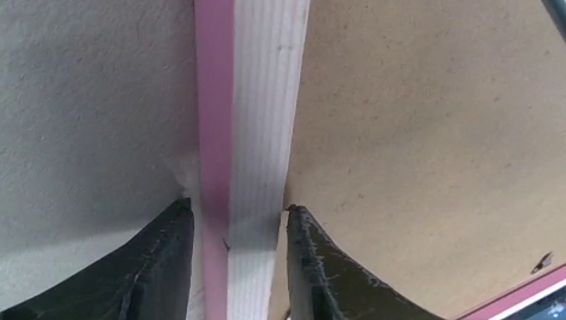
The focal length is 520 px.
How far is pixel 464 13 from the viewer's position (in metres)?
0.13

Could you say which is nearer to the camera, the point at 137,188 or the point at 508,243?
the point at 137,188

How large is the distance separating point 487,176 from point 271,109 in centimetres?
12.8

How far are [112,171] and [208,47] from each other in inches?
1.55

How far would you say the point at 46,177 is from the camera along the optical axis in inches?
4.41

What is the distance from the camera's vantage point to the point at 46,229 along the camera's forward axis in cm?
12.3

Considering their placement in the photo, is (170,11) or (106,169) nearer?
(170,11)

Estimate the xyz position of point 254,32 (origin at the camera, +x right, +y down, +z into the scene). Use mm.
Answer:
(-5, -23, 93)

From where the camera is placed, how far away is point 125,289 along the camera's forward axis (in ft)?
0.28

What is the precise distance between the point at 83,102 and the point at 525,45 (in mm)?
124

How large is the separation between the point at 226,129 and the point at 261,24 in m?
0.03

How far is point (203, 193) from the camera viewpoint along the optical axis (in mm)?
137

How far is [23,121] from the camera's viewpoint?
0.10 meters

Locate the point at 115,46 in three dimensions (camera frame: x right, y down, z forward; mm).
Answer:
(-32, -22, 97)

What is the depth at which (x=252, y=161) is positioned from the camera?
0.12 meters

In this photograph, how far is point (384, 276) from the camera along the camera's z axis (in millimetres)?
228

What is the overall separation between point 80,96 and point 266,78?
0.04m

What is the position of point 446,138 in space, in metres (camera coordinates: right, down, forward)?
(0.053, -0.007, 0.171)

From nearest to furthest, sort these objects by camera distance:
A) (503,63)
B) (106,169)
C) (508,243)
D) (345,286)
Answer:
(345,286)
(106,169)
(503,63)
(508,243)

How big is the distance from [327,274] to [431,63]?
7.2 centimetres

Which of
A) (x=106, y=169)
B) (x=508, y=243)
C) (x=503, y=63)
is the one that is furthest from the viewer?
(x=508, y=243)

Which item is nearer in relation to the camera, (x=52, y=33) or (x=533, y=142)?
(x=52, y=33)

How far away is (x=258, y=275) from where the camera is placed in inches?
6.06
